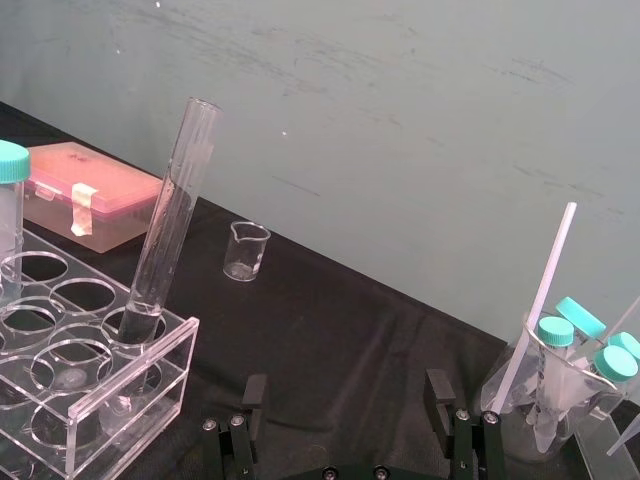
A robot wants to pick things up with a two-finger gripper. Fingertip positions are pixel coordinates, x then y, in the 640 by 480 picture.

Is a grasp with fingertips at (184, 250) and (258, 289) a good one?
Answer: No

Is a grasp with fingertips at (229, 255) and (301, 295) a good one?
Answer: No

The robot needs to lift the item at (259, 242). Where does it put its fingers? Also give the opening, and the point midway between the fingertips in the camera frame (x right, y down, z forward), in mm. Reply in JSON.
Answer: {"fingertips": [[214, 248], [272, 263]], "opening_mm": 60, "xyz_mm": [-81, 10, 398]}

